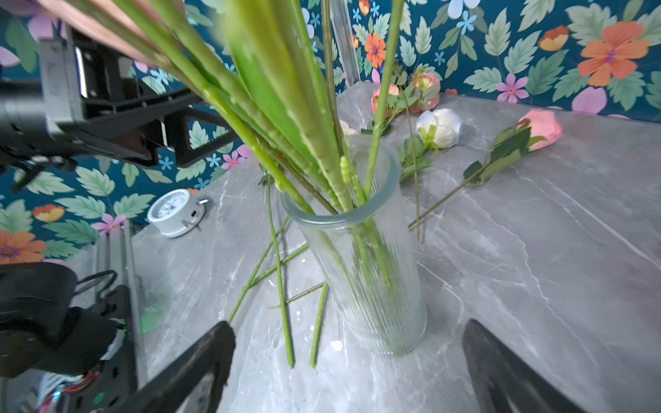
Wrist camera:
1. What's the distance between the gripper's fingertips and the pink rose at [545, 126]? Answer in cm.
Close to 40.0 cm.
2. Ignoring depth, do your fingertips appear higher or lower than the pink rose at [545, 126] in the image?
The fingertips are lower in the image.
